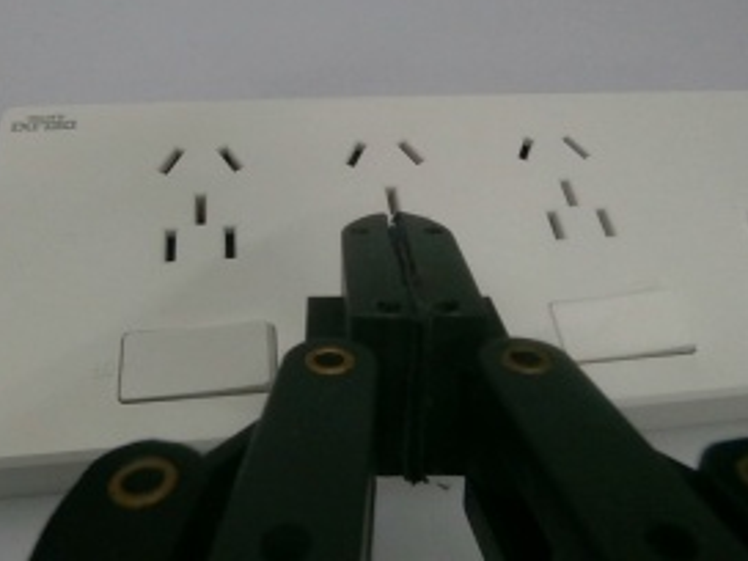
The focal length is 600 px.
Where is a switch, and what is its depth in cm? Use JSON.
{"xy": [182, 361], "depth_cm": 11.3}
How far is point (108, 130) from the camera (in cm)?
14.4
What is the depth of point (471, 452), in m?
0.079
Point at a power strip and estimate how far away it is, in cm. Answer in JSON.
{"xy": [672, 248], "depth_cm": 13.9}
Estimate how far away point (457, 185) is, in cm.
14.3
